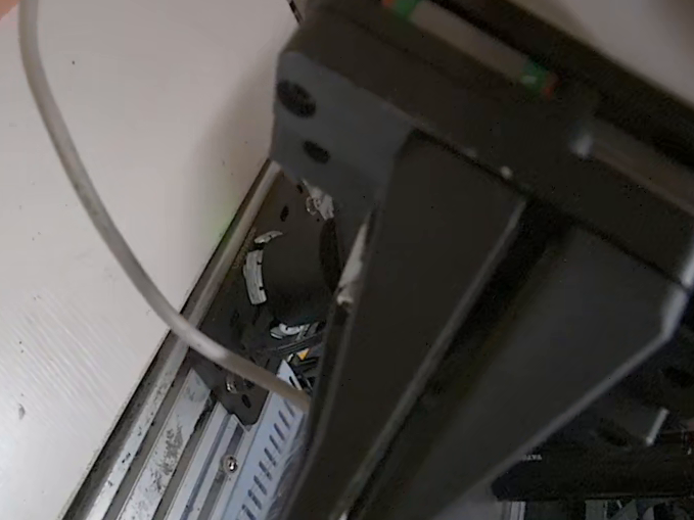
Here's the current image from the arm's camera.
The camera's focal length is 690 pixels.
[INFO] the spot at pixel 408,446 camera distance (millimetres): 121
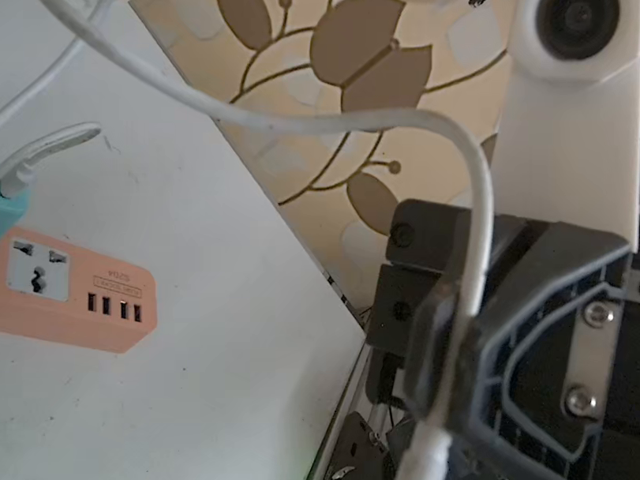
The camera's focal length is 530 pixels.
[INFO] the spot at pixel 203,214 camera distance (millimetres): 536
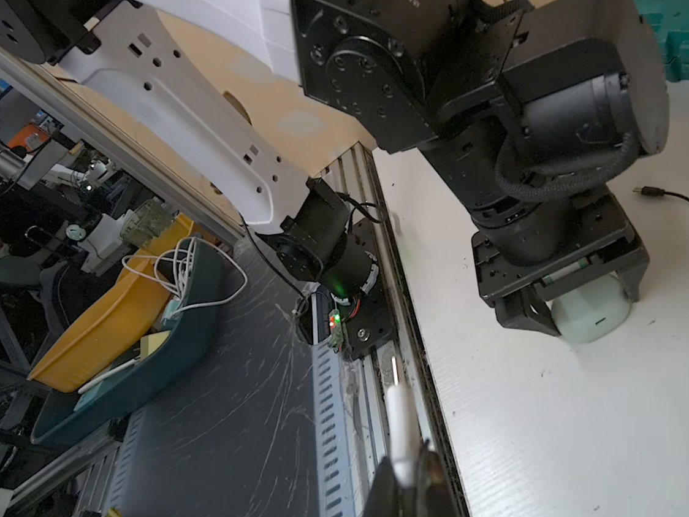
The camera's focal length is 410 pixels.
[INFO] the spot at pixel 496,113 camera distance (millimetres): 186
